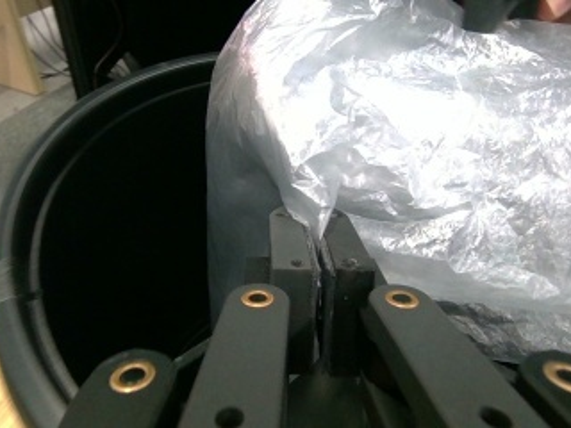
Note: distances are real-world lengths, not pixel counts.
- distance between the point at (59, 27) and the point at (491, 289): 1680 mm
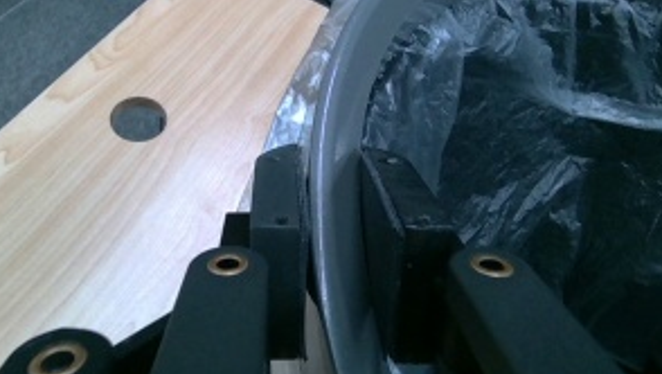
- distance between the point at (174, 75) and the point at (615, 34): 366 mm
